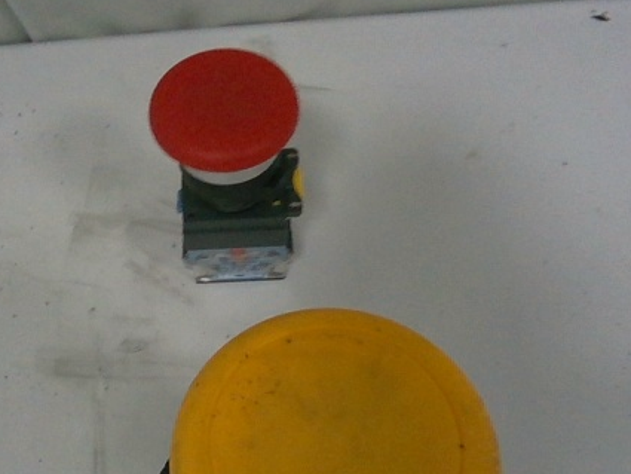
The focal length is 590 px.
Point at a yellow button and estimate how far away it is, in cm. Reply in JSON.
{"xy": [336, 458], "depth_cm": 6.7}
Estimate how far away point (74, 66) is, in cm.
25.8
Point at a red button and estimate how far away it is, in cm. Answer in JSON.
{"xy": [223, 109], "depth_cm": 14.8}
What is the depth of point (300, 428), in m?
0.069
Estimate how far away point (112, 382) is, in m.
0.199
